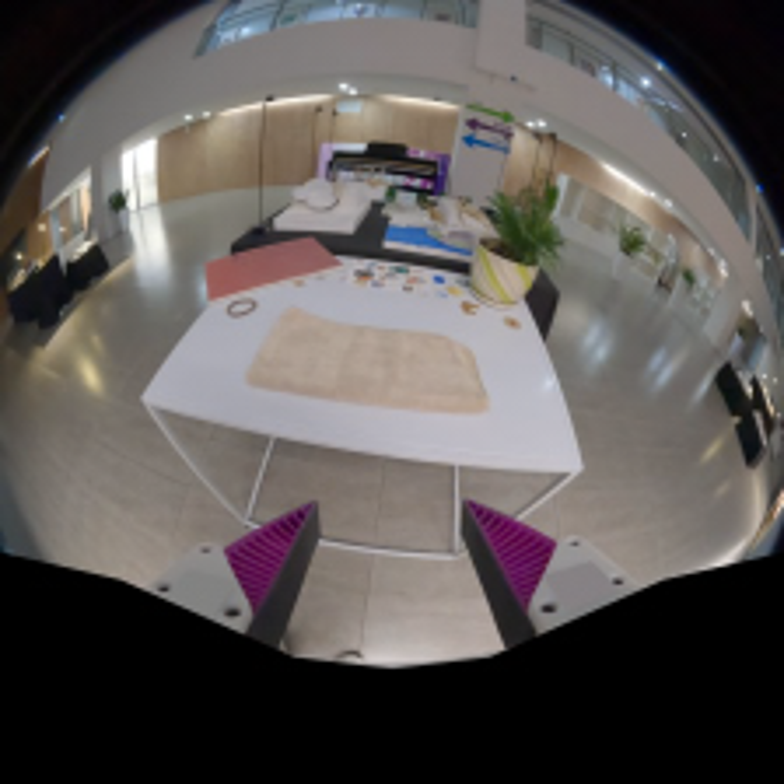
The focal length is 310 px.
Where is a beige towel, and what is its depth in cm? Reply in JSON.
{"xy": [369, 362], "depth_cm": 52.5}
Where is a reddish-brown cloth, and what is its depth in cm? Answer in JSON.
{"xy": [267, 264], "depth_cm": 76.4}
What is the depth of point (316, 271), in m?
0.749
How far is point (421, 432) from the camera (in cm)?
46.6
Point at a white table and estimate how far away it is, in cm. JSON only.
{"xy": [246, 411], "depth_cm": 44.7}
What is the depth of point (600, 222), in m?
4.216
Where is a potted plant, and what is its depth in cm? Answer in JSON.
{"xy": [519, 239], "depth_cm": 60.2}
